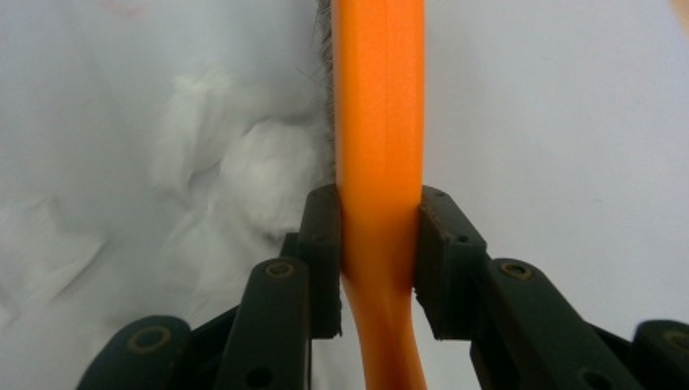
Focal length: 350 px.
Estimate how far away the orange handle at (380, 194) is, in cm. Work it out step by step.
Physical size: about 2.1 cm
Opposite edges: (339, 195), (420, 194)
Apparent size = sqrt((420 - 339)^2 + (195 - 194)^2) = 81 px
Depth = focal length * physical size / apparent size = 350 * 2.1 / 81 = 9.1 cm
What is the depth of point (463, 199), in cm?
17.4
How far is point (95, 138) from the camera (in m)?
0.15
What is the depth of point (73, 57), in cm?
15.1
